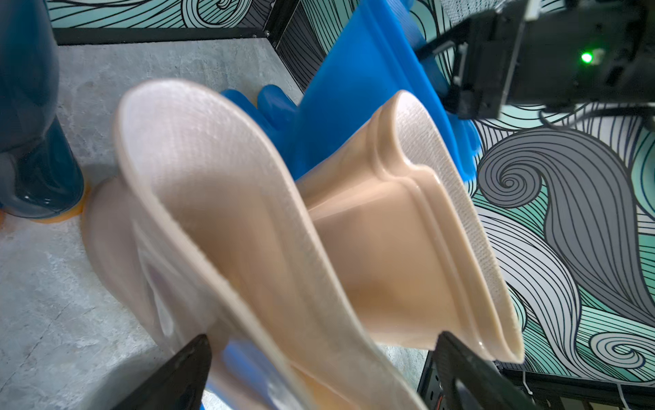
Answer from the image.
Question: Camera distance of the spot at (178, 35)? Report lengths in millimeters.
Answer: ~391mm

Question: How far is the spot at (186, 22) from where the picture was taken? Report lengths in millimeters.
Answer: ~398mm

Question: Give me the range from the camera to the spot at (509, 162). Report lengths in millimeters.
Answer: ~424mm

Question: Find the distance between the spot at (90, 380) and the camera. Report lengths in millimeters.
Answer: ~208mm

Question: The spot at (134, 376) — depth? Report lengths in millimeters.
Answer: ~224mm

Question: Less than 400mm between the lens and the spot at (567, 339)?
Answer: no

